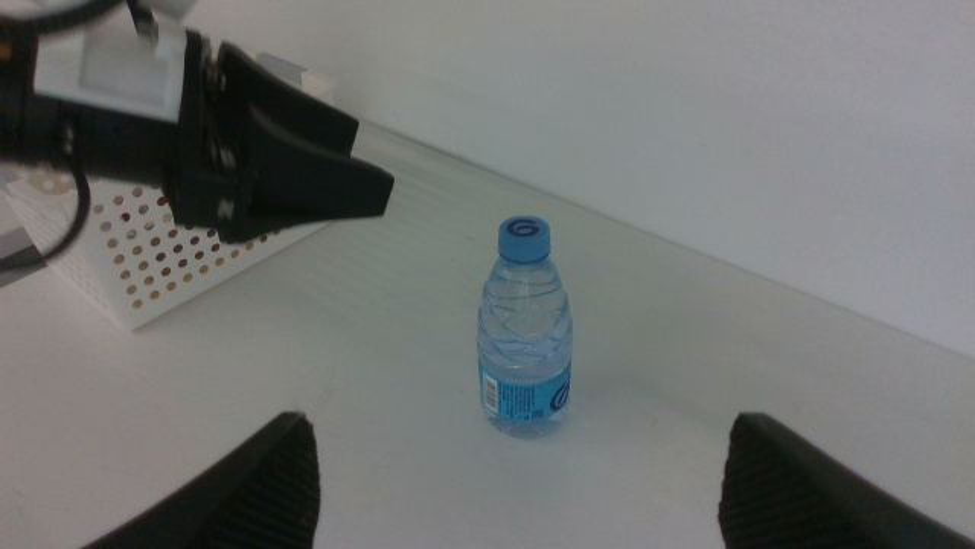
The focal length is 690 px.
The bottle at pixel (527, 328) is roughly 2.4 inches across.
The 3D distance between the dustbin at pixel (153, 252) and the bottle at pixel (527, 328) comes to 12.8 inches.
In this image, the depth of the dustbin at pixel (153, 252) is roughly 22.0 inches.
